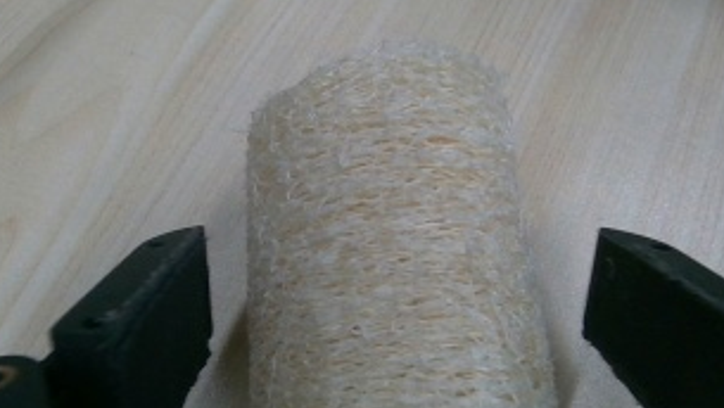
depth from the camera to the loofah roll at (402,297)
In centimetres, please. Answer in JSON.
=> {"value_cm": 6.6}
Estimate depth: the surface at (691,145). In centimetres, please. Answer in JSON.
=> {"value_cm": 12.9}
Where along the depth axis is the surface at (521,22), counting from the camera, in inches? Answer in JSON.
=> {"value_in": 5.7}
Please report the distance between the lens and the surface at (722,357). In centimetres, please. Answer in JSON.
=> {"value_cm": 6.5}
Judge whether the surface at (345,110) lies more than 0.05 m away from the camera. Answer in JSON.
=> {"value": true}
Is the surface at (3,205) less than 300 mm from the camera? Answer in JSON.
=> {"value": true}
